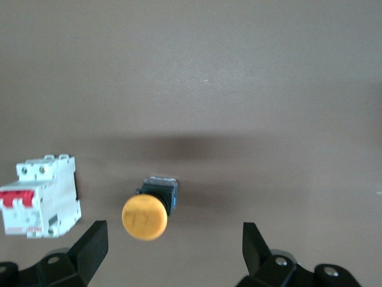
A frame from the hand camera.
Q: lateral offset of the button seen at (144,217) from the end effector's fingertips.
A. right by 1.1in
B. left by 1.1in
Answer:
B. left by 1.1in
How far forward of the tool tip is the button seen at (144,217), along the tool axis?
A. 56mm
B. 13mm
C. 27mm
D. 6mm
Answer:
C. 27mm
